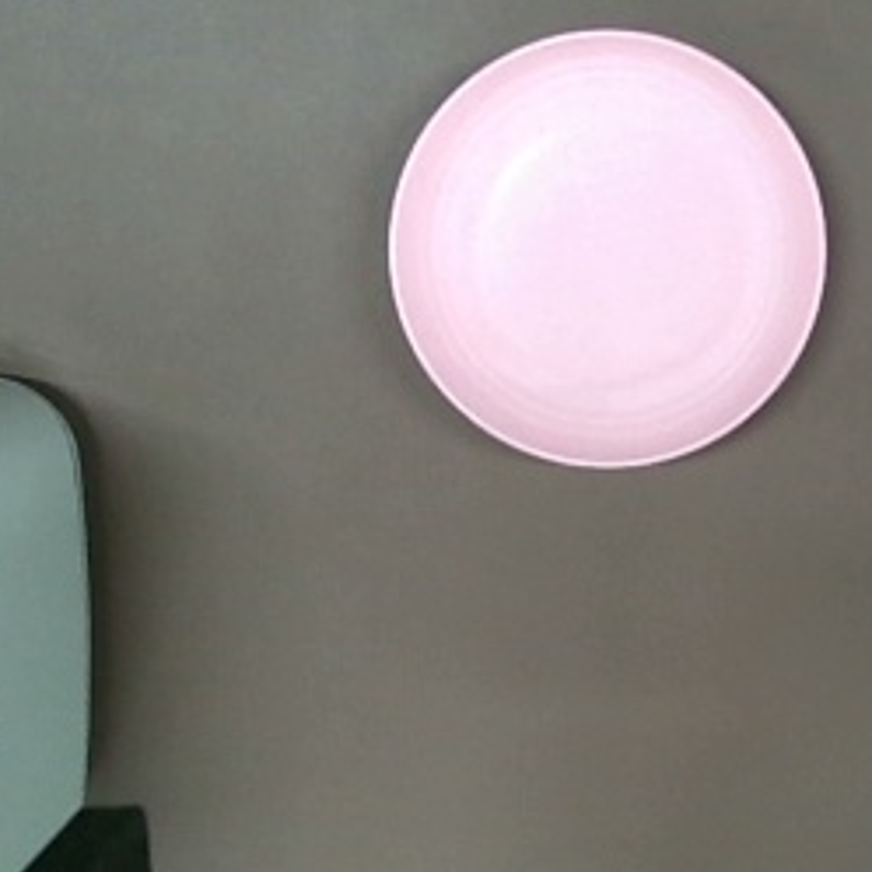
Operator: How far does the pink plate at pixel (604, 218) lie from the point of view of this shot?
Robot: 63.8 centimetres
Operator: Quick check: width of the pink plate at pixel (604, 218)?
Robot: 20.2 centimetres
